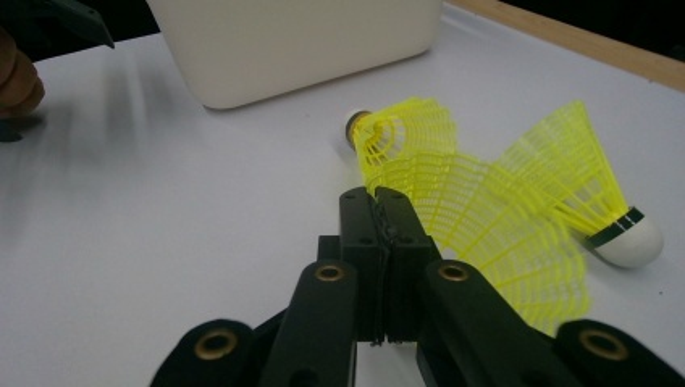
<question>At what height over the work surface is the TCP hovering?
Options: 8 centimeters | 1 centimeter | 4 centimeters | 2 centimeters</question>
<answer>8 centimeters</answer>
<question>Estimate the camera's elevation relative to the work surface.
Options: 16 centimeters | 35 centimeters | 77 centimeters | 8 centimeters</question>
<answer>16 centimeters</answer>
